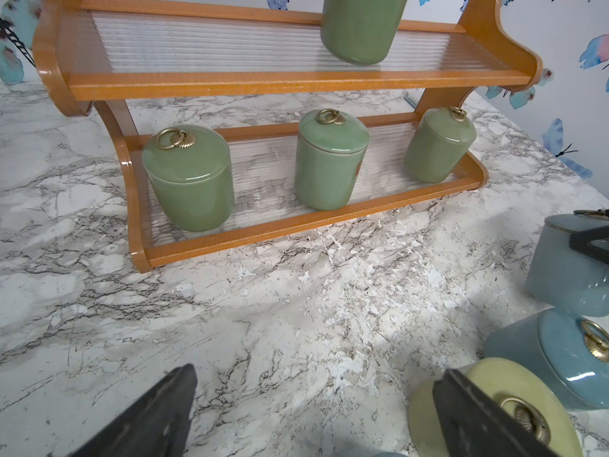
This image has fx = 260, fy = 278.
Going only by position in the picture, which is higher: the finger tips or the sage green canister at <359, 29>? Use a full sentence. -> The sage green canister at <359, 29> is higher in the picture.
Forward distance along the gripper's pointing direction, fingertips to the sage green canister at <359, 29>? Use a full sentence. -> Looking down the gripper's axis, the fingertips are behind the sage green canister at <359, 29> by 224 mm.
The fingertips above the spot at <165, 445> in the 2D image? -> Yep.
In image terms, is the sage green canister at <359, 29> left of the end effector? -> Nope.
